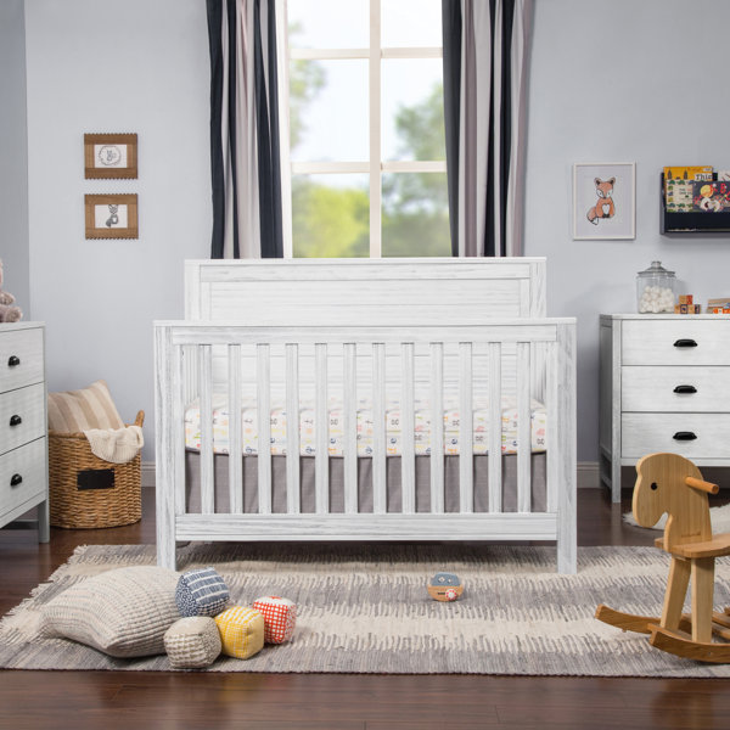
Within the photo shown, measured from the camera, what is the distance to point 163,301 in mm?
3676

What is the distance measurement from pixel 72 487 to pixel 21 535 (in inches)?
8.9

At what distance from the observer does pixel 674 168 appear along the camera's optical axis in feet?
11.6

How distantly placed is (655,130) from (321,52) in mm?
1478

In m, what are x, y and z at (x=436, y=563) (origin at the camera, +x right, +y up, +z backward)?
(0.21, -0.57, -2.46)

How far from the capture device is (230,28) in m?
3.54

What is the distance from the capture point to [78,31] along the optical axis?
11.9 ft

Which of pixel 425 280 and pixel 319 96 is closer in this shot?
pixel 425 280

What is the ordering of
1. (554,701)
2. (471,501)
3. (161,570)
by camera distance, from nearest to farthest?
(554,701) < (161,570) < (471,501)

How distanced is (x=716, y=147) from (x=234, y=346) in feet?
7.78

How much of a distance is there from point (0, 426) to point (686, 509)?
1.87 meters

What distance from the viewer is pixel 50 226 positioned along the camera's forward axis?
12.0ft

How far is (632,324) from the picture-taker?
3.28 meters

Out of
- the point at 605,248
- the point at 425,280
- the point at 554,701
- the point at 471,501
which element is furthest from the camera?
the point at 605,248

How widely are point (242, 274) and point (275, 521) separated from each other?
106 centimetres

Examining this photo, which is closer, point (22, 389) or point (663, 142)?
point (22, 389)

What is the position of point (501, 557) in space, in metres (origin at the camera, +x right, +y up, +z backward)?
(0.41, -0.57, -2.53)

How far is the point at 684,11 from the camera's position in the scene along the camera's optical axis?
357cm

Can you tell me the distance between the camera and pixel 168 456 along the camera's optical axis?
2.39 m

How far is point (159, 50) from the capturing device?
11.9ft

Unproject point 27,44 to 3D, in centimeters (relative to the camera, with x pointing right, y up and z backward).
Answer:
(-143, 136, -362)

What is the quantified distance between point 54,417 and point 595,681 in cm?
219

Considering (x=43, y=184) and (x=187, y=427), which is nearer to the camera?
(x=187, y=427)
